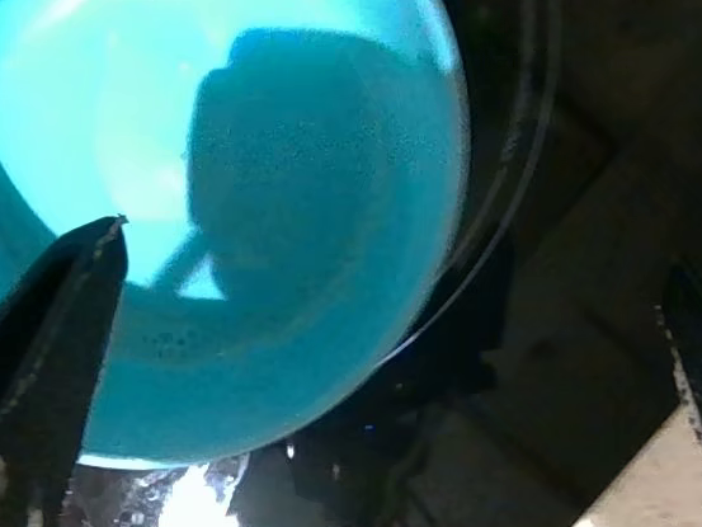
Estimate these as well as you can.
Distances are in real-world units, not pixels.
Please give distance of the spot at (496, 149) from the spot at (119, 71). Round it. Reply in plain English. -> My estimate is 0.09 m.
From this vantage point, how far off is the blue bowl at (131, 130)? Round it. Reply in plain English. -> Maybe 0.18 m.
At what distance from the camera does the spot at (627, 460) appear? Round it. Reply in plain English. -> The camera is 0.21 m from the spot at (627, 460).
If I'm looking through this camera, how far away is the spot at (119, 71)? Round it. Reply in plain English. -> I'd estimate 0.18 m.
